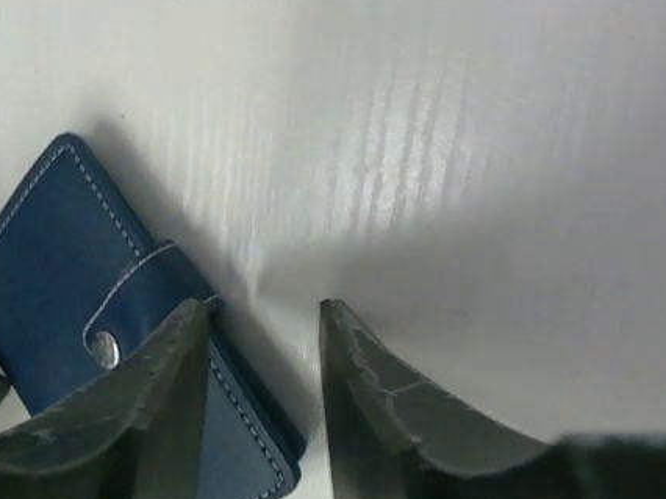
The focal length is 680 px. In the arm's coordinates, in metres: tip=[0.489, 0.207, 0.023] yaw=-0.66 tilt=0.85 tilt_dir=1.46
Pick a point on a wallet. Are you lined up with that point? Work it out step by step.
Wallet: pixel (71, 283)
Going straight down, the gripper lands at: (287, 298)
Offset right in the image ~ -0.062 m
Offset up in the image ~ -0.004 m
Image right, in the arm's axes = (cos(yaw), sin(yaw)) = (cos(-0.66), sin(-0.66)) = (0.790, -0.613)
Image up, in the arm's axes = (-sin(yaw), cos(yaw)) = (0.613, 0.790)
Move = offset right * image right + offset up * image up = -0.062 * (0.790, -0.613) + (-0.004) * (0.613, 0.790) = (-0.051, 0.035) m
New position = tip + move = (0.489, 0.207) + (-0.051, 0.035) = (0.438, 0.242) m
Length of the move = sqrt((-0.051)**2 + 0.035**2) = 0.062 m
Lined up (within 0.02 m)? 0.062 >= 0.02, so no
